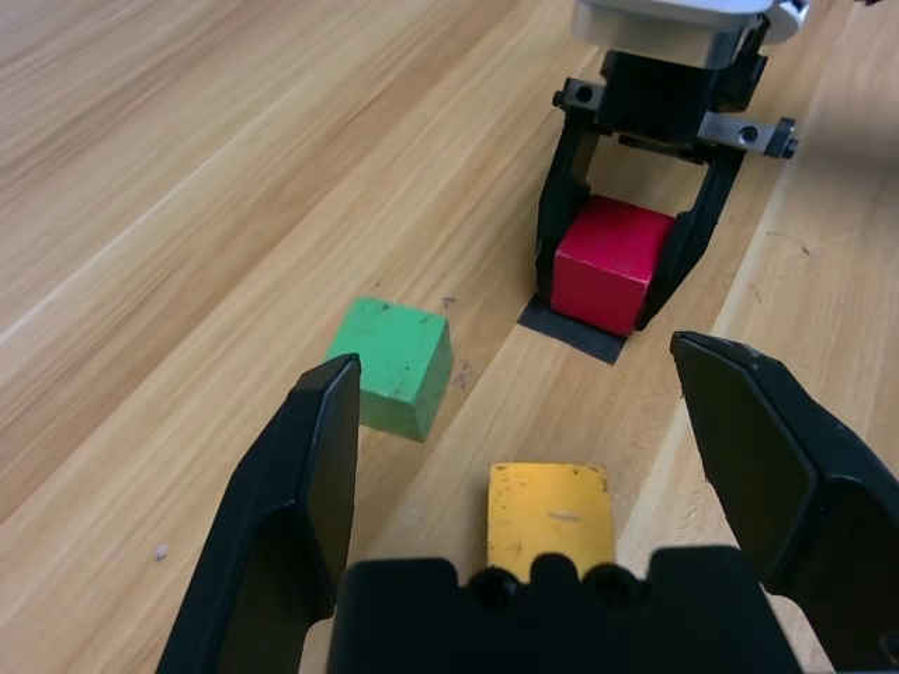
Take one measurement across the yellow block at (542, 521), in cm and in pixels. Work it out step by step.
Physical span ≈ 4.1 cm
Endpoints: (486, 521), (613, 521)
Apparent span = 613 - 486 = 127 px
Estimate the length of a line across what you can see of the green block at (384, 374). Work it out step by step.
Physical span ≈ 5.4 cm
Endpoints: (369, 427), (405, 306)
Apparent span = sqrt((405 - 369)^2 + (427 - 306)^2) = 126 px
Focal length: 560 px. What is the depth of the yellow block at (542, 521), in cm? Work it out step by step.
Distance from the camera = focal length * physical span / apparent span = 560 * 4.1 / 127 = 18.1 cm
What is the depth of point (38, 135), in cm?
35.4
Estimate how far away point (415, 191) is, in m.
0.319
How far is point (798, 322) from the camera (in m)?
0.259
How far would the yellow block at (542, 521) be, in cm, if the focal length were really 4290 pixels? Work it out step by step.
Distance from the camera = focal length * physical span / apparent span = 4290 * 4.1 / 127 = 138.5 cm
